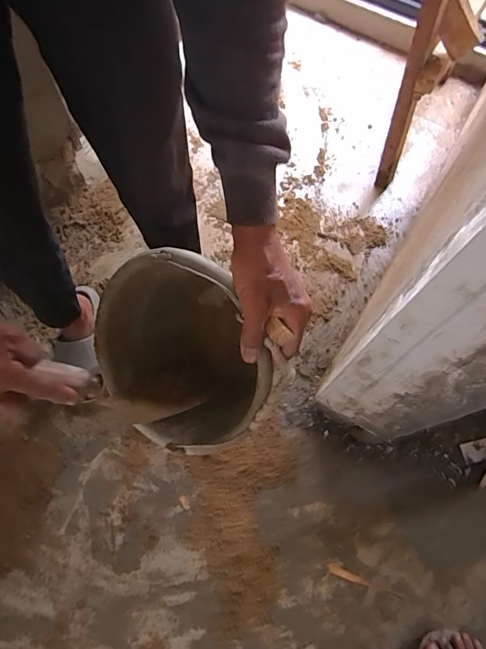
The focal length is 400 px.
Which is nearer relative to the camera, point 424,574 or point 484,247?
point 484,247

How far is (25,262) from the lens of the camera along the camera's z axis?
560 millimetres

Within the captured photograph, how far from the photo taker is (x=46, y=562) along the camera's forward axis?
29.52 inches

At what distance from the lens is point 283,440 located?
856 millimetres

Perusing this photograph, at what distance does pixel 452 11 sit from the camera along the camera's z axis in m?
0.777

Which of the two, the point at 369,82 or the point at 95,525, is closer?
the point at 95,525

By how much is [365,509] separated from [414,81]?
2.927 feet

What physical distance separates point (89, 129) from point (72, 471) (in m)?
0.653

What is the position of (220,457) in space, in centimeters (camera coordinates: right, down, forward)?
(-4.7, 28.2, 84.1)

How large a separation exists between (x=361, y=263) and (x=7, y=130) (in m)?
0.809

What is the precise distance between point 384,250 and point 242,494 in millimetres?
690

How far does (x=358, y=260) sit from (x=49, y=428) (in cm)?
82.9

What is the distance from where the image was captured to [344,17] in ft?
4.219

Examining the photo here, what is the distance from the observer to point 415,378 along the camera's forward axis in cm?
49.9

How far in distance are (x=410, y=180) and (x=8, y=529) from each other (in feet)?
4.187

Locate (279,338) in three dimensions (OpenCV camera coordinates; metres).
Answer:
(0.035, 0.014, 0.384)

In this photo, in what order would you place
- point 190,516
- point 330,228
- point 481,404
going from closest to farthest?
point 481,404 < point 190,516 < point 330,228

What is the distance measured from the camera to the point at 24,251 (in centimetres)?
54.7

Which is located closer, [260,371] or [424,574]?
[260,371]

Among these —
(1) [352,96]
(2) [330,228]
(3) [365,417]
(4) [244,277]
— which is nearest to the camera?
(4) [244,277]

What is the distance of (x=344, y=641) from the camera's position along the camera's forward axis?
0.722 metres

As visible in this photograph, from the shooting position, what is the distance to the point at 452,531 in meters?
0.789

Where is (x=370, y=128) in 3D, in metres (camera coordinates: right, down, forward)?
(0.385, -0.591, 1.195)
